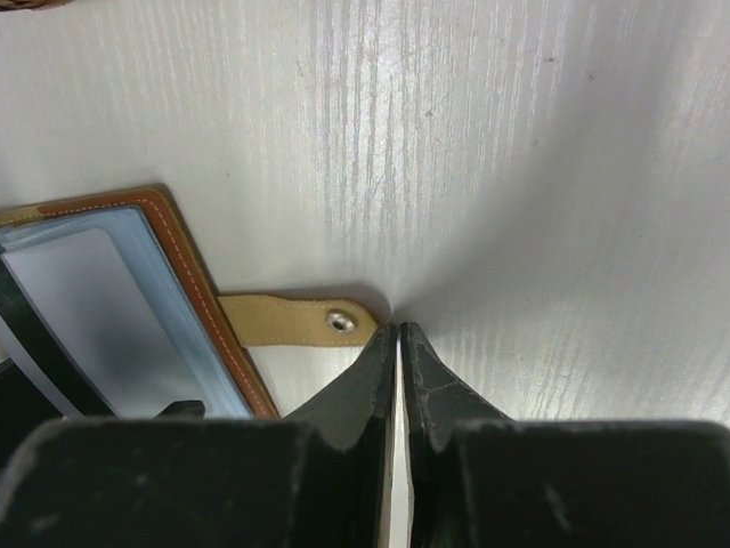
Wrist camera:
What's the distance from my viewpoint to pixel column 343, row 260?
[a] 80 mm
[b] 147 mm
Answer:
b
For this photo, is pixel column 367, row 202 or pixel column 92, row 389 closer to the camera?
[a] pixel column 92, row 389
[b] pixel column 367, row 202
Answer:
b
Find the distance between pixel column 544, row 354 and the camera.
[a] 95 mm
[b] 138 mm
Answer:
b
